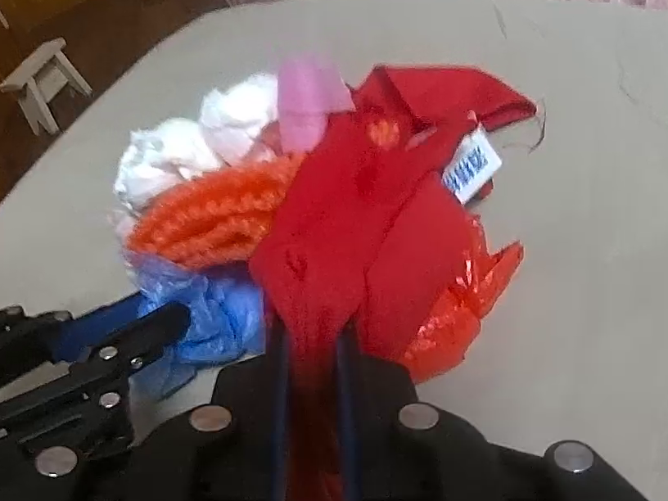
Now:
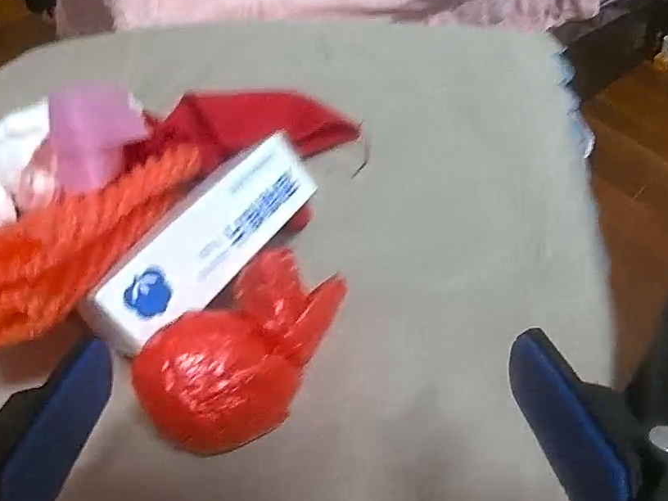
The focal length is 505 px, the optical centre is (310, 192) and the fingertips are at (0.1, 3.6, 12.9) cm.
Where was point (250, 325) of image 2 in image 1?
[444, 279]
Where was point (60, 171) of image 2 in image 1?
[281, 136]
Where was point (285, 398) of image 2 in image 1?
[465, 343]
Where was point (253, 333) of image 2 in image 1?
[446, 287]
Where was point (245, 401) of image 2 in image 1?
[435, 344]
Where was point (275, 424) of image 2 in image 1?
[454, 364]
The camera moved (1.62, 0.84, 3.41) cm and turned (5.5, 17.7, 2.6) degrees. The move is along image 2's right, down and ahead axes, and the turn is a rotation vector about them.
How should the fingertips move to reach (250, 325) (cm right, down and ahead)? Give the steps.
Match in image 1: (444, 279)
Lens distortion: too large to triangulate
Depth by eye ~ 16.6 cm
Right of the camera = (x - centre x) * depth / focal length = (250 - 310) * 16.6 / 505 = -2.0 cm
Down from the camera = (y - centre y) * depth / focal length = (325 - 192) * 16.6 / 505 = 4.4 cm
From the fingertips = (right, down, depth) - fingertips = (-2.0, 4.4, 16.6) - (0.1, 3.6, 12.9) = (-2.1, 0.8, 3.7) cm
Between the fingers? no
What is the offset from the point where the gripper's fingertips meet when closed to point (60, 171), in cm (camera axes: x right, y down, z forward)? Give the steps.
Match in image 1: (281, 136)
Lens distortion: too large to triangulate
Depth by eye ~ 17.4 cm
Right of the camera ~ -9.4 cm
Down from the camera ~ -0.8 cm
From the fingertips = (right, down, depth) - fingertips = (-9.4, -0.8, 17.4) - (0.1, 3.6, 12.9) = (-9.5, -4.4, 4.5) cm
Between the fingers? no
